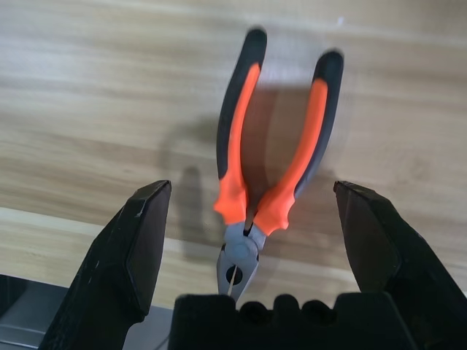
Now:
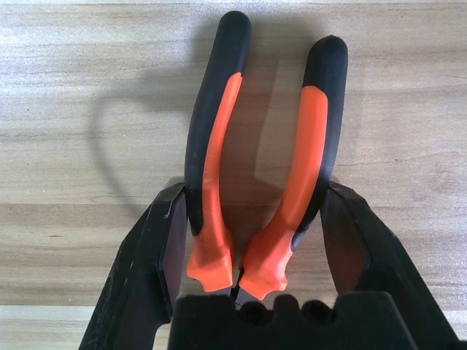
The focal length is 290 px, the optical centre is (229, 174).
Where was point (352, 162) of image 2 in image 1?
[345, 148]
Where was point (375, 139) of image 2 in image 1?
[363, 131]
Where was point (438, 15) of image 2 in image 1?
[412, 44]
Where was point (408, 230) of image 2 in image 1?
hidden
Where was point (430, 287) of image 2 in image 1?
hidden
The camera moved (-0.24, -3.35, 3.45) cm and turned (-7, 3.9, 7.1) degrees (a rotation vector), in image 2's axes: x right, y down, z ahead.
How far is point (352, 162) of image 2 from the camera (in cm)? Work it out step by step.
Same point in image 1: (345, 148)
Lens distortion: small
Without the rotation = (345, 148) rotated by (7, -3.9, -7.1) degrees = (319, 100)
Disparity in y = 100 - 162 = -62 px
Pixels from centre = 100 - 174 = -74 px
Depth = (focal length * move down - pixels from centre * move ahead) / disparity = (290 * (-3.35) - (-74) * 3.45) / (-62) = (-971.5 - (-255.3)) / (-62) = -716.2 / (-62) = 11.6 cm
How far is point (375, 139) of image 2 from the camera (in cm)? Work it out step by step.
Same point in image 1: (363, 131)
Lens distortion: small
Without the rotation = (363, 131) rotated by (7, -3.9, -7.1) degrees = (335, 81)
Disparity in y = 81 - 139 = -58 px
Pixels from centre = 81 - 174 = -93 px
Depth = (focal length * move down - pixels from centre * move ahead) / disparity = (290 * (-3.35) - (-93) * 3.45) / (-58) = (-971.5 - (-320.85)) / (-58) = -650.65 / (-58) = 11.2 cm
